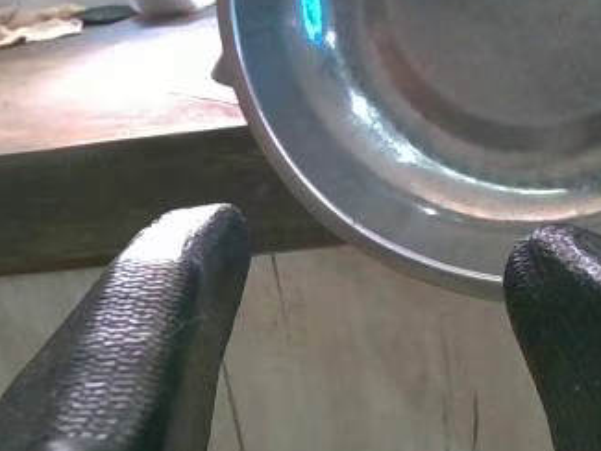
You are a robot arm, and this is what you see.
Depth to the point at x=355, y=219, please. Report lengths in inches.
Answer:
The point at x=355, y=219 sits about 9.0 inches away.
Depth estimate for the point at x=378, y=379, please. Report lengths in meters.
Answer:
Estimated at 0.566 meters.
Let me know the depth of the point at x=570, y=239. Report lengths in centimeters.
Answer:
Roughly 9.3 centimeters from the viewpoint.
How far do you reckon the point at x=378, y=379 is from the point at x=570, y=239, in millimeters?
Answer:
The distance is about 487 millimeters.
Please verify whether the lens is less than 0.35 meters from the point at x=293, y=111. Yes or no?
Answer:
Yes
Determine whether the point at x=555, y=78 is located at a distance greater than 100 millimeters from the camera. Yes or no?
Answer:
Yes
